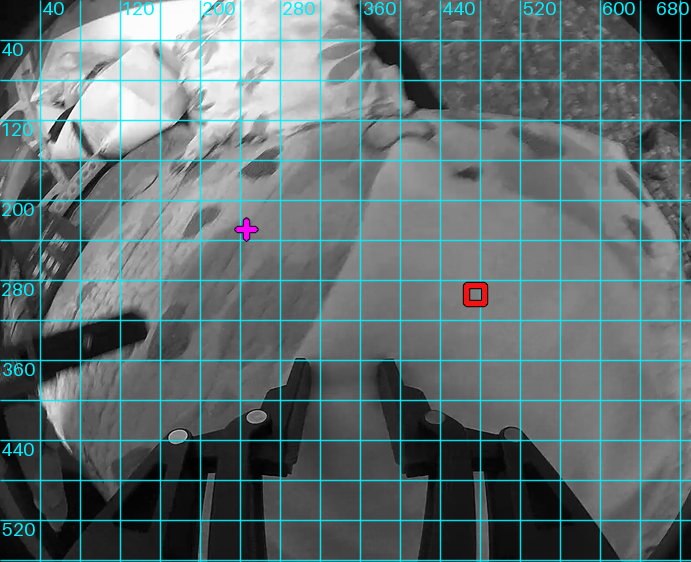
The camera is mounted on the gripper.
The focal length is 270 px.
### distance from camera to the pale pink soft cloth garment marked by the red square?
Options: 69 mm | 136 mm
136 mm

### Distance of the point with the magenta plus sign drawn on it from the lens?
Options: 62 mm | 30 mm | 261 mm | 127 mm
261 mm

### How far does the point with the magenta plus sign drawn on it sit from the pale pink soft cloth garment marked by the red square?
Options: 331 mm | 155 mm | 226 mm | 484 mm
226 mm

